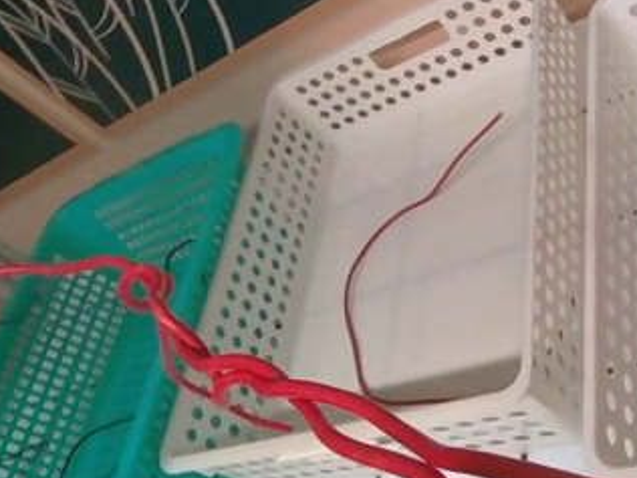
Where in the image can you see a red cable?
(317, 422)

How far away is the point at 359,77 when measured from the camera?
2.097 ft

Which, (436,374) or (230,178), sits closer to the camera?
(436,374)

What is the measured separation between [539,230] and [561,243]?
0.026 metres

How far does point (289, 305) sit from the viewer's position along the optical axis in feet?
1.986

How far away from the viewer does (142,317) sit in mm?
768

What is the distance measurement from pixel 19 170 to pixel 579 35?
58.5 cm

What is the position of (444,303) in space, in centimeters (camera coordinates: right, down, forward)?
(8.3, 4.2, 51.4)

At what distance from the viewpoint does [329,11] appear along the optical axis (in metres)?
0.637

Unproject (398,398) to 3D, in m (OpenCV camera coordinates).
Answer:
(0.050, 0.100, 0.495)

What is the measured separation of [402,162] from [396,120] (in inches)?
1.84

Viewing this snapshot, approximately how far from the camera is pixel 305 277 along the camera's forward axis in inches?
24.57

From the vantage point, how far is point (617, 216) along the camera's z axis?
0.380 meters

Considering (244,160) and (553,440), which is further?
(244,160)

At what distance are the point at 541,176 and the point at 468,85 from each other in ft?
0.736

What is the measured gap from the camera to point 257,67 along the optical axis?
0.697 meters

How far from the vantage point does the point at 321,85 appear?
0.656m

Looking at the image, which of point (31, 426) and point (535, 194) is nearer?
point (535, 194)
